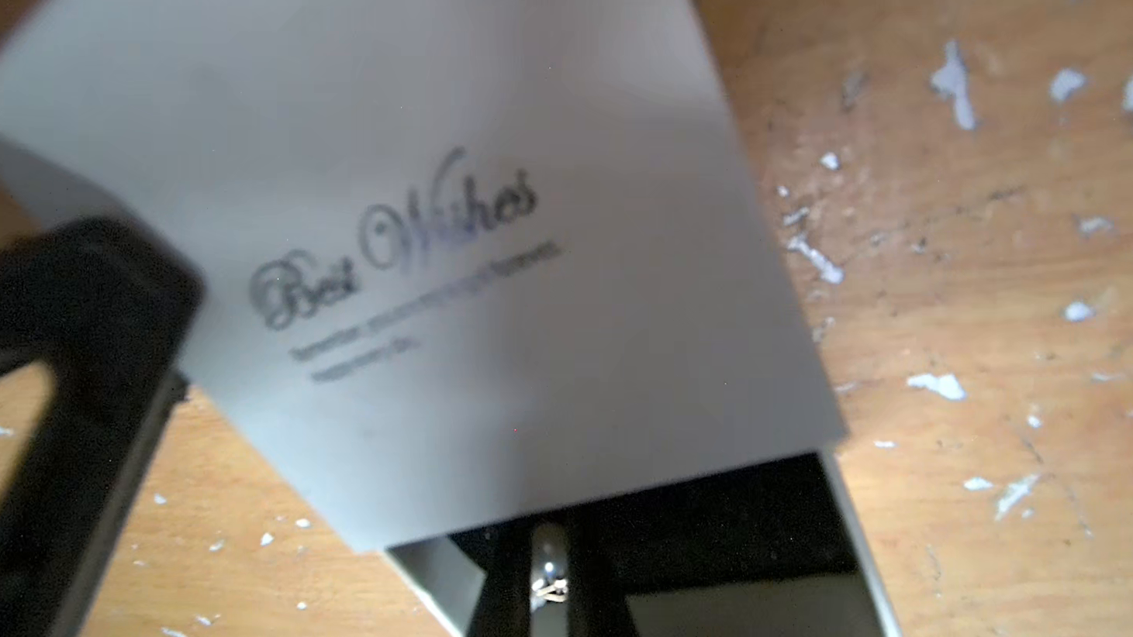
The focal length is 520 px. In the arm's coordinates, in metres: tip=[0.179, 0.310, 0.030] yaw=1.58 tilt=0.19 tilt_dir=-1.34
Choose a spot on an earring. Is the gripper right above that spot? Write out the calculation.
Earring: pixel (549, 586)
Going straight down, the gripper lands at: (555, 547)
Offset right in the image ≈ 0.000 m
Offset up in the image ≈ -0.011 m
Image right, in the arm's axes = (cos(yaw), sin(yaw)) = (cos(1.58), sin(1.58)) = (-0.009, 1.000)
Image up, in the arm's axes = (-sin(yaw), cos(yaw)) = (-1.000, -0.009)
Move = offset right × image right + offset up × image up = 0.000 × (-0.009, 1.000) + (-0.011) × (-1.000, -0.009) = (0.011, 0.000) m
Goal = tip + move = (0.179, 0.310) + (0.011, 0.000) = (0.190, 0.310) m
Length of the move = √(0.011² + 0.000²) = 0.011 m
Lined up (within 0.02 m)? 0.011 < 0.02, so yes
